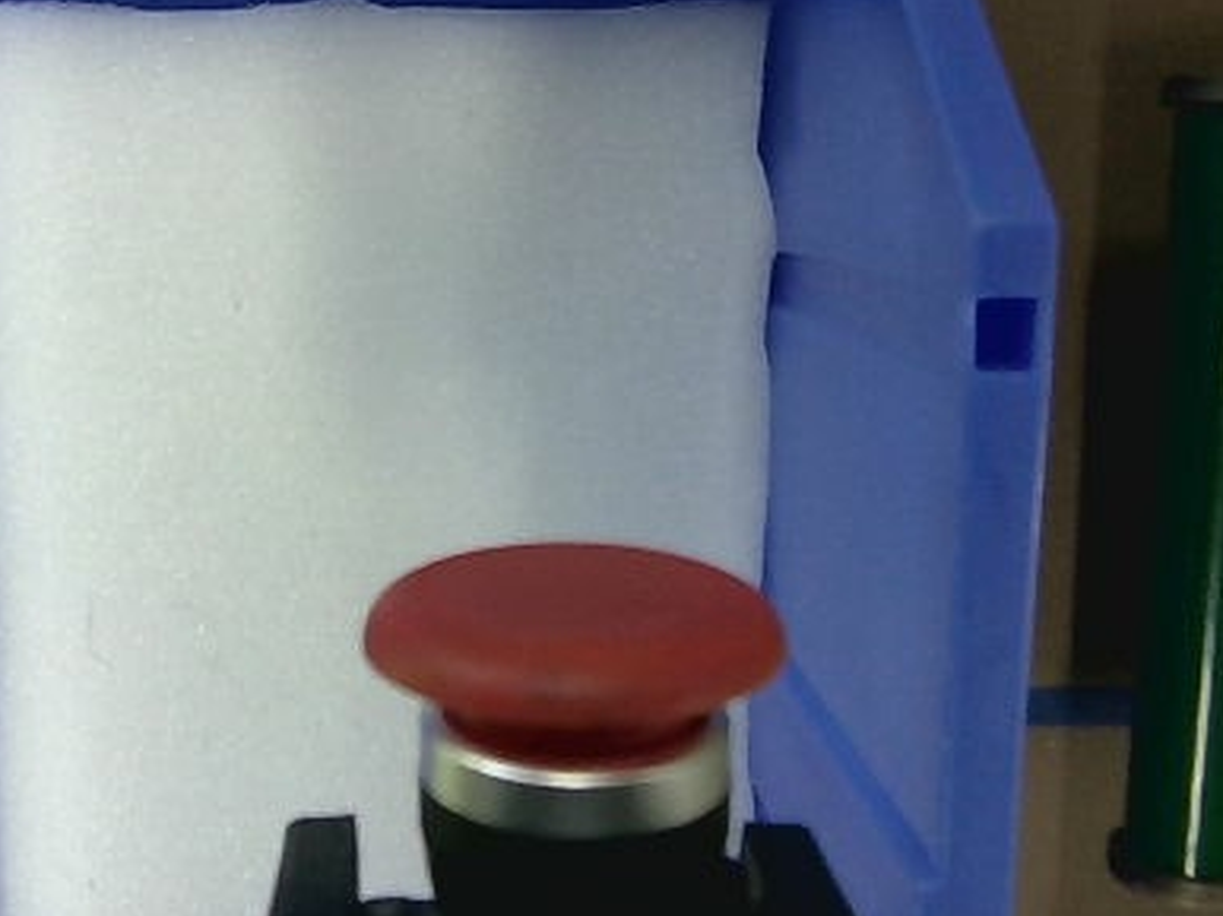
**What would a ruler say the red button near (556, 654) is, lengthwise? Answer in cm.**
3.7cm

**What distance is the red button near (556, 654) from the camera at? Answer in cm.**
12.4cm

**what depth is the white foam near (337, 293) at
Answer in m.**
0.306m

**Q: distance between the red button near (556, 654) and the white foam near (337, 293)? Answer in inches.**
7.4in

